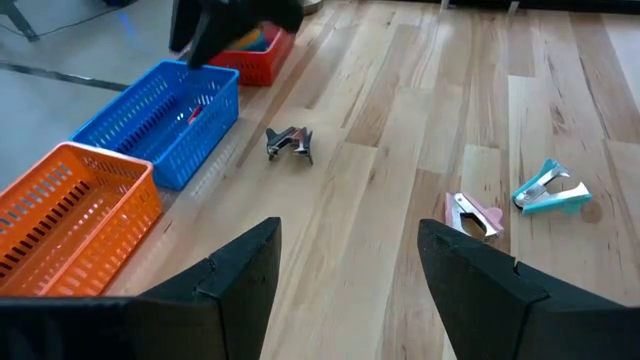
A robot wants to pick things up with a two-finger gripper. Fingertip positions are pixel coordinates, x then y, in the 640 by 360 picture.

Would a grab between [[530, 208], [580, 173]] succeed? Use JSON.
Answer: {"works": false, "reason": "slips"}

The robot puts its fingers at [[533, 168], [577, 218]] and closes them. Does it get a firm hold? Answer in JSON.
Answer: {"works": true}

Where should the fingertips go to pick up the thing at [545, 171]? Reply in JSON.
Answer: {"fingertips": [[540, 162], [556, 226]]}

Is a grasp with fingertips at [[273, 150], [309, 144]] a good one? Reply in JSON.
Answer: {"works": false, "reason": "too_narrow"}

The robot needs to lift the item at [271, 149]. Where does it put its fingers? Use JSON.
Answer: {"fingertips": [[259, 153], [322, 141]]}

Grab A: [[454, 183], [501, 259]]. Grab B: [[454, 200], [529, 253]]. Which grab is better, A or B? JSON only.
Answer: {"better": "A", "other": "finger_hits_object"}

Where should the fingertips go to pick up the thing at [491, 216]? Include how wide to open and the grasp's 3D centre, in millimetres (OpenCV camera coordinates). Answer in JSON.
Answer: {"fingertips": [[435, 206], [506, 232]], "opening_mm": 61, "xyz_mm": [130, 31, 284]}

